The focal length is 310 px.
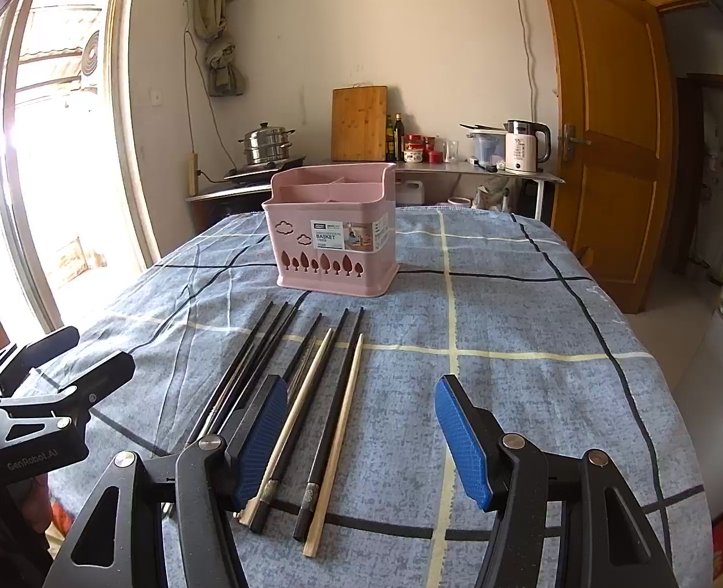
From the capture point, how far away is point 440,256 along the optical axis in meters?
0.416

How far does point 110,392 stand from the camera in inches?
4.51

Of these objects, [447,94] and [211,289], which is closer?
[211,289]

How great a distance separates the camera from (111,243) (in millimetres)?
1604

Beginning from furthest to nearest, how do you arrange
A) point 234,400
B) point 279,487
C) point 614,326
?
point 614,326 → point 234,400 → point 279,487

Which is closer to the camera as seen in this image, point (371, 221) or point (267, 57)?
point (371, 221)

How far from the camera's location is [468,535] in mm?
119

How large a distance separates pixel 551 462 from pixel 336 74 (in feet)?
6.043

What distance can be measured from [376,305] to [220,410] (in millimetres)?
187

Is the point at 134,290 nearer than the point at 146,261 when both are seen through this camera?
Yes

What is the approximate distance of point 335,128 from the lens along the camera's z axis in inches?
59.31

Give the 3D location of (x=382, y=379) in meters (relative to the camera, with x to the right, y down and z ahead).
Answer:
(0.017, 0.066, 0.231)

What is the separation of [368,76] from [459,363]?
167.7cm

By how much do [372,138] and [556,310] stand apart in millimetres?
1461

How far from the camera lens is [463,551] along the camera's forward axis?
4.37 inches

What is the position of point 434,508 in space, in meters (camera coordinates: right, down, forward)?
(0.041, 0.119, 0.138)

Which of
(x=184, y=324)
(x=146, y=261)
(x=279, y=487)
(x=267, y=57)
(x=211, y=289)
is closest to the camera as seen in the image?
(x=279, y=487)

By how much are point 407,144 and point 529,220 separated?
1098 mm

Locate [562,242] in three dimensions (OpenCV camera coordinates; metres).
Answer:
(0.379, -0.101, 0.485)

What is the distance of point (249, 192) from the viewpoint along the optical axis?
4.265ft

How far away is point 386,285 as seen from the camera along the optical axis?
36.1 centimetres

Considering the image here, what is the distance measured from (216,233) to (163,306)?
1.049ft

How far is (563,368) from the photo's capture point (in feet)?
0.706
